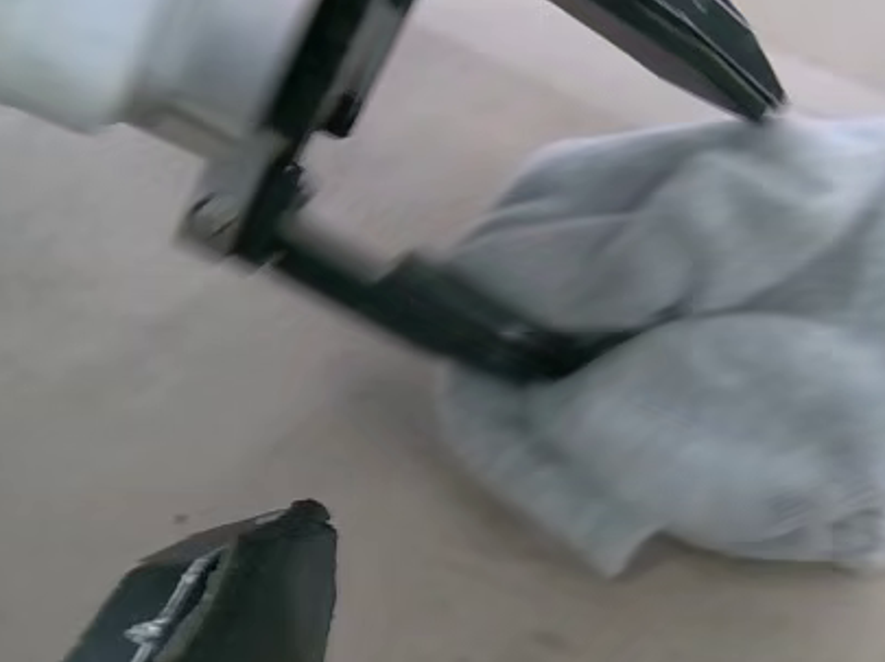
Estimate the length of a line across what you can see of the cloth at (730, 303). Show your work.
True size ~ 8.7 cm
Edges: (725, 123), (739, 555)
Size in pixels = sqrt((739 - 725)**2 + (555 - 123)**2) = 432 px
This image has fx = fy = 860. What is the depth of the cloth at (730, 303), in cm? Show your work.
Depth = focal length * true size / size in pixels = 860 * 8.7 / 432 = 17.3 cm
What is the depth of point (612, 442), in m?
0.162
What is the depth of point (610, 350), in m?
0.170
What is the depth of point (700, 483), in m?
0.156
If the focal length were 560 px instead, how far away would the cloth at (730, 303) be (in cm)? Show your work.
Depth = focal length * true size / size in pixels = 560 * 8.7 / 432 = 11.3 cm
